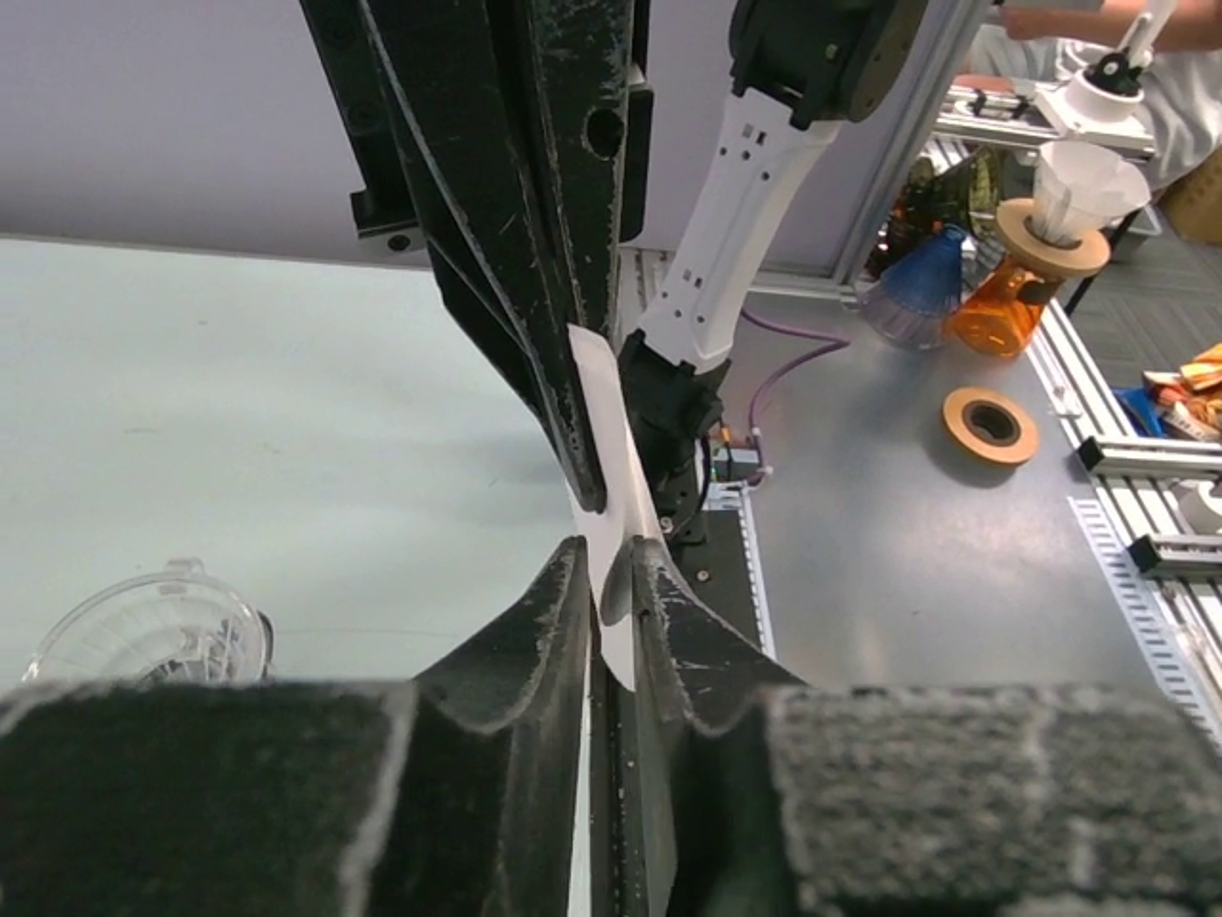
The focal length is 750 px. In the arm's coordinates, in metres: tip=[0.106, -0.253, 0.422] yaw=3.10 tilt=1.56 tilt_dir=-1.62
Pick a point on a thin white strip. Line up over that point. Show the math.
Thin white strip: pixel (613, 476)
Where the gripper would land: (540, 904)
Error right in the image ~ 0.002 m
Error up in the image ~ 0.025 m
Image right, in the arm's axes = (cos(yaw), sin(yaw)) = (cos(3.10), sin(3.10)) = (-0.999, 0.042)
Image up, in the arm's axes = (-sin(yaw), cos(yaw)) = (-0.042, -0.999)
Move = error right * image right + error up * image up = 0.002 * (-0.999, 0.042) + 0.025 * (-0.042, -0.999) = (-0.003, -0.025) m
Goal = tip + move = (0.106, -0.253) + (-0.003, -0.025) = (0.103, -0.278) m
Length of the move = sqrt((-0.003)**2 + (-0.025)**2) = 0.025 m
Lined up already (within 0.02 m)? 0.025 >= 0.02, so no
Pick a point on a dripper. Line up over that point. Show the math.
Dripper: pixel (153, 629)
Where the gripper would land: (540, 904)
Error right in the image ~ -0.219 m
Error up in the image ~ 0.103 m
Image right, in the arm's axes = (cos(yaw), sin(yaw)) = (cos(3.10), sin(3.10)) = (-0.999, 0.042)
Image up, in the arm's axes = (-sin(yaw), cos(yaw)) = (-0.042, -0.999)
Move = error right * image right + error up * image up = -0.219 * (-0.999, 0.042) + 0.103 * (-0.042, -0.999) = (0.214, -0.112) m
Goal = tip + move = (0.106, -0.253) + (0.214, -0.112) = (0.320, -0.365) m
Length of the move = sqrt(0.214**2 + (-0.112)**2) = 0.242 m
Lined up already (within 0.02 m)? 0.242 >= 0.02, so no
